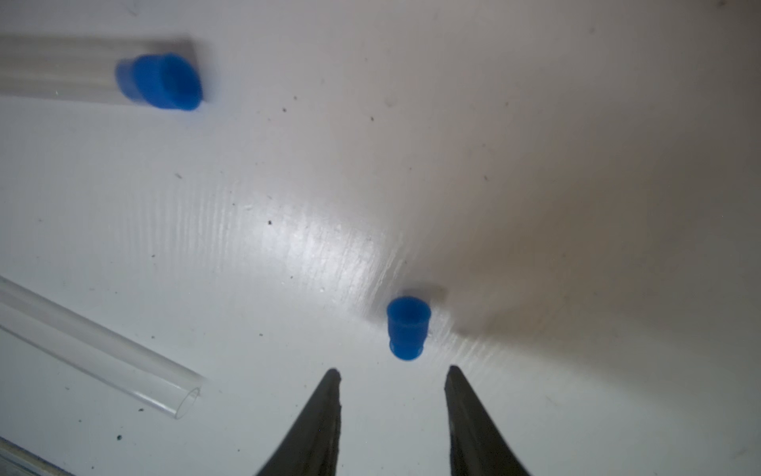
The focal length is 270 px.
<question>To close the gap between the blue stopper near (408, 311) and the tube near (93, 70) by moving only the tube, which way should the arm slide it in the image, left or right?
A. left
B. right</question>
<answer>B</answer>
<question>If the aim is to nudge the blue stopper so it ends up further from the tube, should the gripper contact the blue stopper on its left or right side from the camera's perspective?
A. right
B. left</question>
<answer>B</answer>
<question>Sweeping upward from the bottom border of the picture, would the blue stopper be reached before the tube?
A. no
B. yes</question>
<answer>B</answer>
